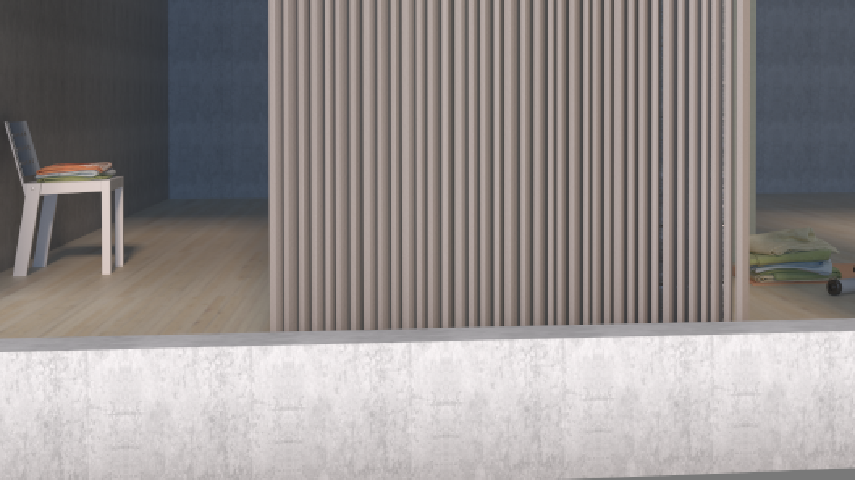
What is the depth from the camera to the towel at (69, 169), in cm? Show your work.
Edges: (35, 173), (112, 168)
Real size across the line of sight ≈ 35.7 cm
Size in pixels = √((112 - 35)² + (173 - 168)²) = 77 px
Focal length ≈ 1430 px
Distance from the camera = focal length · real size / size in pixels = 1430 · 35.7 / 77 = 663.0 cm
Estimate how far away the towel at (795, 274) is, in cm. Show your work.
Edges: (750, 274), (838, 272)
Real size across the line of sight ≈ 39.5 cm
Size in pixels = √((838 - 750)² + (274 - 272)²) = 88 px
Distance from the camera = focal length · real size / size in pixels = 1430 · 39.5 / 88 = 641.9 cm
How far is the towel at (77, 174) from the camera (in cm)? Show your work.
Edges: (36, 176), (117, 172)
Real size across the line of sight ≈ 37.8 cm
Size in pixels = √((117 - 36)² + (176 - 172)²) = 81 px
Distance from the camera = focal length · real size / size in pixels = 1430 · 37.8 / 81 = 667.3 cm
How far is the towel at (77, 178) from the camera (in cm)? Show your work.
Edges: (38, 180), (117, 175)
Real size across the line of sight ≈ 36.6 cm
Size in pixels = √((117 - 38)² + (180 - 175)²) = 79 px
Distance from the camera = focal length · real size / size in pixels = 1430 · 36.6 / 79 = 662.5 cm
